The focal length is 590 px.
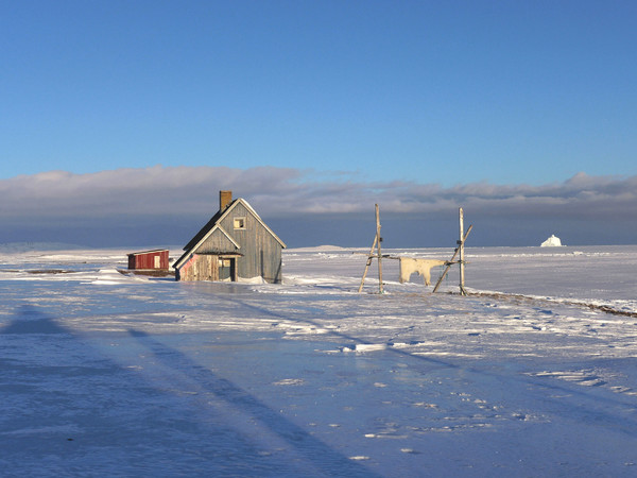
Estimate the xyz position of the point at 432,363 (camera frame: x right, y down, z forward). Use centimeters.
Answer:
(219, 240, 1140)

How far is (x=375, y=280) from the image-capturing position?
43594mm

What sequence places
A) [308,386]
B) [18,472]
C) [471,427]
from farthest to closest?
[308,386], [471,427], [18,472]

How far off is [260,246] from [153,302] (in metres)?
15.6

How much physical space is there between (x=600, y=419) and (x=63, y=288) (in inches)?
1183

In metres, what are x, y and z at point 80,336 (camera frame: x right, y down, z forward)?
(-5.91, 2.41, 14.70)

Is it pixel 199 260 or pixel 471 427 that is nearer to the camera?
pixel 471 427

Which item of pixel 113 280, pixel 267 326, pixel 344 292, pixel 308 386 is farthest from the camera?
pixel 113 280

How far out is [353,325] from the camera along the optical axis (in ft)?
56.7

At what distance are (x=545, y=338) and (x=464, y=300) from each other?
12053 mm

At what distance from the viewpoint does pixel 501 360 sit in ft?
38.7

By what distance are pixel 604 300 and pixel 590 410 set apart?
2389 centimetres

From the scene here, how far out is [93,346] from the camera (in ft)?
43.0

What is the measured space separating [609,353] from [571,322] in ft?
20.6

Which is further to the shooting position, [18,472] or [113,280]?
[113,280]

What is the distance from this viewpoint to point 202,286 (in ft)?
111

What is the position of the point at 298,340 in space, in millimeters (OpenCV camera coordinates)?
(-475, 2451, 14344)

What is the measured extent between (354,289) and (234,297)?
30.9 feet

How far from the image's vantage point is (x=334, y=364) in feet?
36.9

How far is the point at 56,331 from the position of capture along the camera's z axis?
15.5m

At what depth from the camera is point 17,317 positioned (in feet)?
61.3

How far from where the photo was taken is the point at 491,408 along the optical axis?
8.12 metres

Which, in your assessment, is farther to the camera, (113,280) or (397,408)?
(113,280)
